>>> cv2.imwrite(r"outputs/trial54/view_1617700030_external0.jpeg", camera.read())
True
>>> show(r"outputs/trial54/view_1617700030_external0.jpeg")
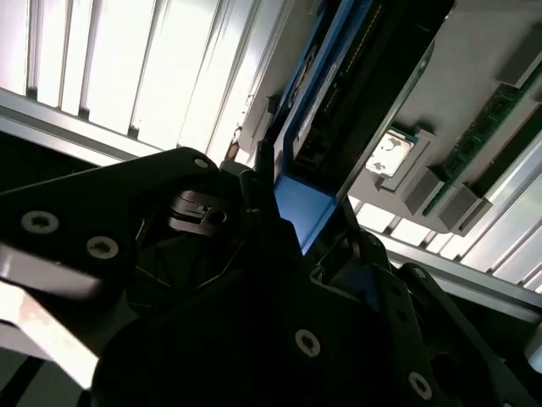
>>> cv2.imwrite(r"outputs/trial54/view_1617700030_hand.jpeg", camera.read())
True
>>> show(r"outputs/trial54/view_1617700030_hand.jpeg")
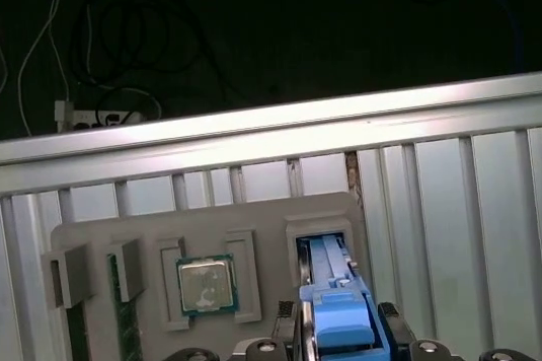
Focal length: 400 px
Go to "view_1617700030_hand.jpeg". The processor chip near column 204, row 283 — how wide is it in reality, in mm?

35 mm

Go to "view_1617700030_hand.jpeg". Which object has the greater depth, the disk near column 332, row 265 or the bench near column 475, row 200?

the bench

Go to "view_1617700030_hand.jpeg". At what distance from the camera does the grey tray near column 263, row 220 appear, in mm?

267 mm

